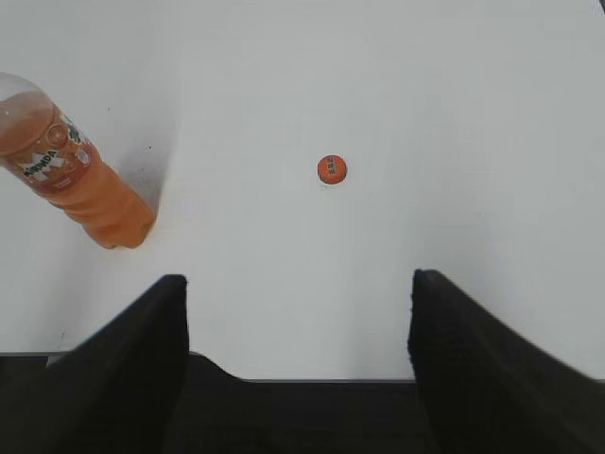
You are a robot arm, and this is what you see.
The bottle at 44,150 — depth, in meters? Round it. That's 0.35 meters.
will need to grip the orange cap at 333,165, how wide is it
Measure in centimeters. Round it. Roughly 3 centimeters.
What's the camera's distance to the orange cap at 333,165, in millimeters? It's about 458 millimeters away.
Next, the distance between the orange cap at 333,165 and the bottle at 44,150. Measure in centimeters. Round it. Straight line: 25 centimeters.
